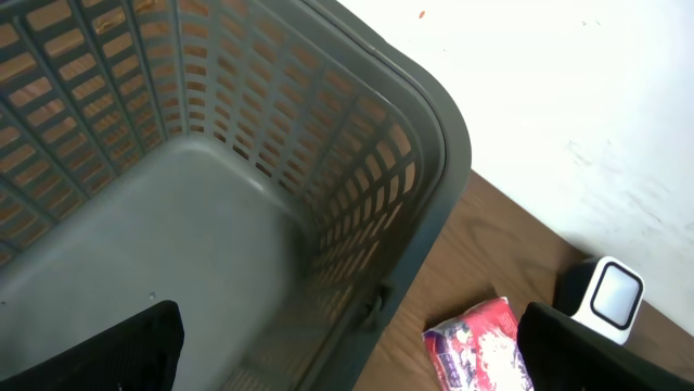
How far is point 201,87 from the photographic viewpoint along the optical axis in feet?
1.234

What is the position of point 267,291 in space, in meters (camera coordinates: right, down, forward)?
(-0.094, 0.109, 0.403)

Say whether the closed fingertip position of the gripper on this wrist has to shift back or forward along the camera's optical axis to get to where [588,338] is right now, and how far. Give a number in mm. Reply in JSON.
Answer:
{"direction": "back", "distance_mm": 24}

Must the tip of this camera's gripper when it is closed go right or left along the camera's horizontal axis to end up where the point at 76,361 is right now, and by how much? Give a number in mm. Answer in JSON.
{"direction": "left", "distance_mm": 48}

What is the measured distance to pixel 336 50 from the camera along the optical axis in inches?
10.23

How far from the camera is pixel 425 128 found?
0.245 m

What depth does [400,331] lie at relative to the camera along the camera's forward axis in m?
0.467

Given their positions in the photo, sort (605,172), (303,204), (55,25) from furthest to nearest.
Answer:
(605,172), (303,204), (55,25)

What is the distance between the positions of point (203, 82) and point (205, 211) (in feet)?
0.481

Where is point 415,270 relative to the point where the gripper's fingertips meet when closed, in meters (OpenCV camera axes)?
(0.037, 0.007, 0.097)

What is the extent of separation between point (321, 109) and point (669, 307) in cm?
72.8

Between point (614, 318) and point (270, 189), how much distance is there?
52.3cm

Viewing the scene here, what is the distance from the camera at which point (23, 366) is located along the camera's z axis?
31.1cm

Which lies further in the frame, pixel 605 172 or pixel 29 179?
pixel 605 172

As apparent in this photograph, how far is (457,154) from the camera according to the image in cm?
22.9

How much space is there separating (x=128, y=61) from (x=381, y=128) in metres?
0.226

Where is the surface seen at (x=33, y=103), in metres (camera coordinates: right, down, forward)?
(-0.227, -0.066, 0.250)

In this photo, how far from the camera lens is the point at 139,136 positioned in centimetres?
37.5

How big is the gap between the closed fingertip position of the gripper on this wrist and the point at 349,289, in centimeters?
13.5

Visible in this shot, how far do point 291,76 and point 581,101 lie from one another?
37.3cm

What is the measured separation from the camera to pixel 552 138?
0.500 m

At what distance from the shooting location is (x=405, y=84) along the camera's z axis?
0.812 ft

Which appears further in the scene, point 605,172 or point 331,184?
point 605,172

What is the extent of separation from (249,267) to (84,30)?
26.7 centimetres

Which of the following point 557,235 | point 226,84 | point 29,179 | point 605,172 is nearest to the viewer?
point 29,179

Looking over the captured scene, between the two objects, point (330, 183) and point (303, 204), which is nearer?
point (330, 183)

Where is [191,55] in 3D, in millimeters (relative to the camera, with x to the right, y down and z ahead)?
(-153, -136, 339)
